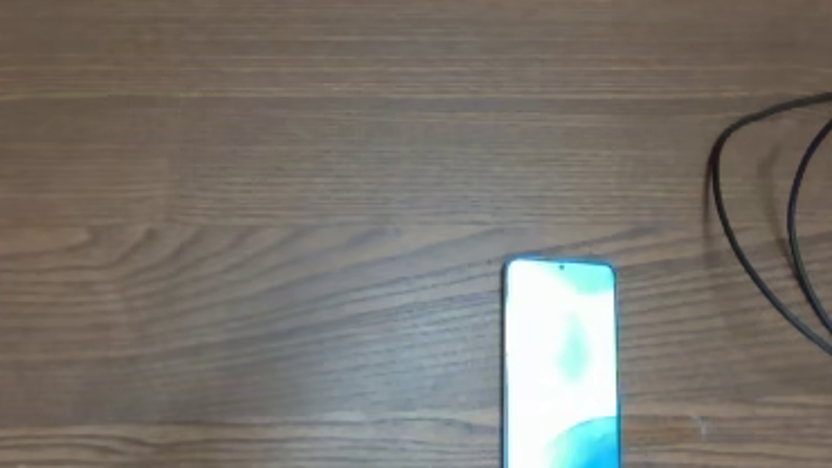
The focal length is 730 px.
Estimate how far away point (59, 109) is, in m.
0.463
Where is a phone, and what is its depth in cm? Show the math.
Pixel: (563, 383)
Edges: (504, 383), (617, 383)
Size in pixels = 617 − 504 = 113 px
Real size ≈ 7.3 cm
Distance = focal length × real size ÷ size in pixels = 730 × 7.3 ÷ 113 = 47.2 cm
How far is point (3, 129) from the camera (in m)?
0.456
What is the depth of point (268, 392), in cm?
44.8
